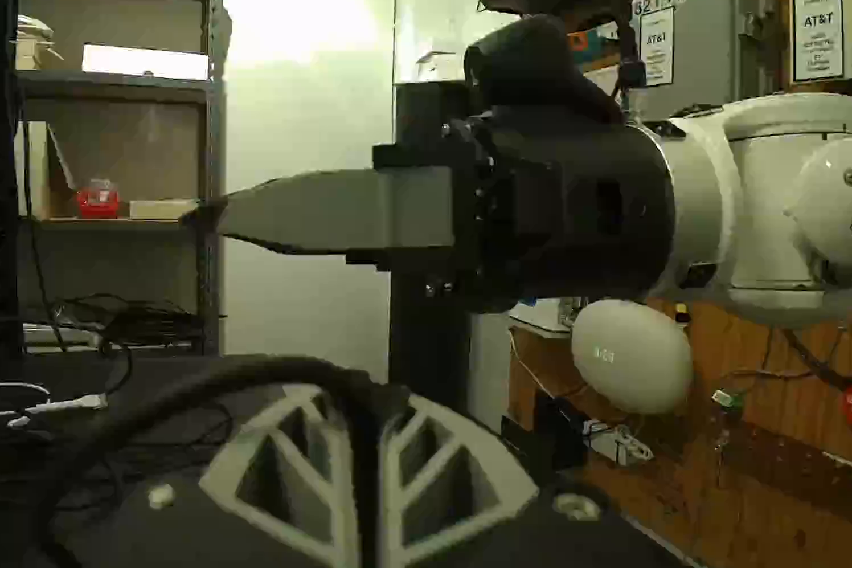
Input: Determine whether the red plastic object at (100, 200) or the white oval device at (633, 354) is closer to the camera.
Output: the white oval device
